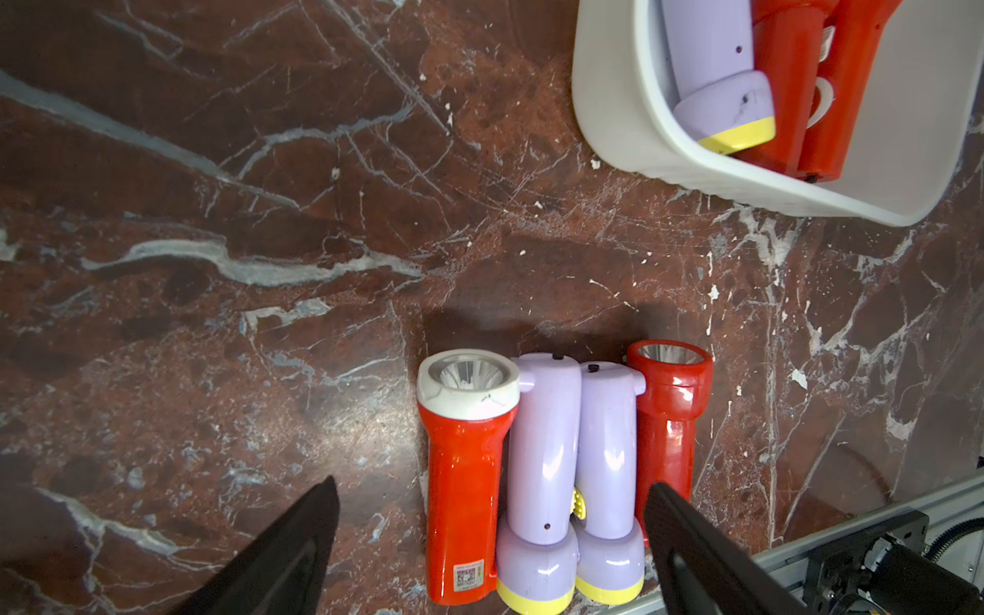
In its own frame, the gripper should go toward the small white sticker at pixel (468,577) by 0.4 in left and 4.1 in down.
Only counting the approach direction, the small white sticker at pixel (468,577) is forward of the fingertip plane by 1.4 in.
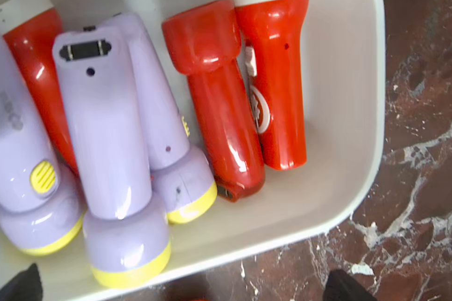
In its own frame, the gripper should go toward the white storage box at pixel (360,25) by 4.2 in right and 1.8 in up.
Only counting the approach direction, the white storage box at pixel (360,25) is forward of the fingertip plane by 4.9 in.
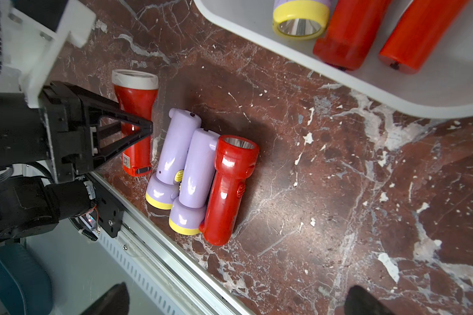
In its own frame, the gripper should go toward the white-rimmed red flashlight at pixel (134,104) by 4.5 in left and 1.5 in up.
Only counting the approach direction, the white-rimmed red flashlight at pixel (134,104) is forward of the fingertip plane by 7.4 in.
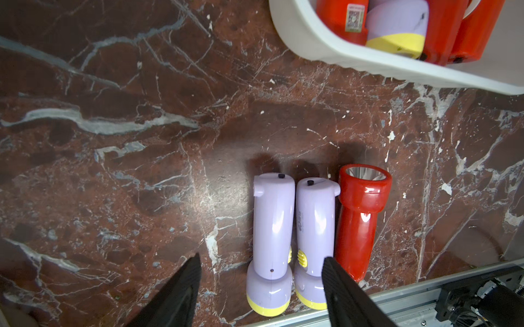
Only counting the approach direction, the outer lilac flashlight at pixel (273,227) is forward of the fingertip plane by 2.2 in.
